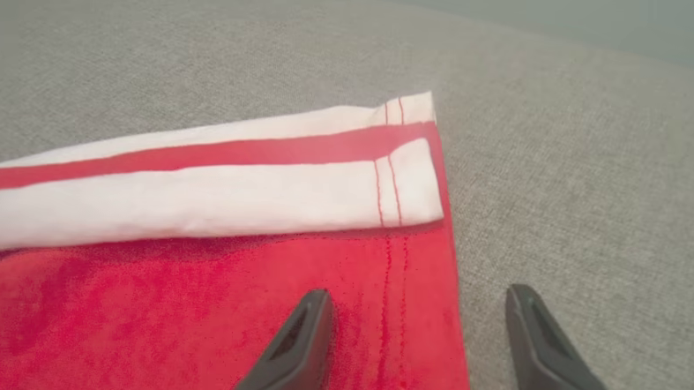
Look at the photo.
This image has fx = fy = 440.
For pixel column 668, row 266 versus pixel column 257, row 89, the deeper object is pixel column 257, row 89.
For pixel column 618, row 388 versus pixel column 464, row 38, the deeper object is pixel column 464, row 38.
For pixel column 523, row 302 versus pixel column 650, row 183, the deeper object is pixel column 650, row 183.
The distance separating pixel column 666, row 220 and pixel column 464, row 38 is roughly 15.0 cm.
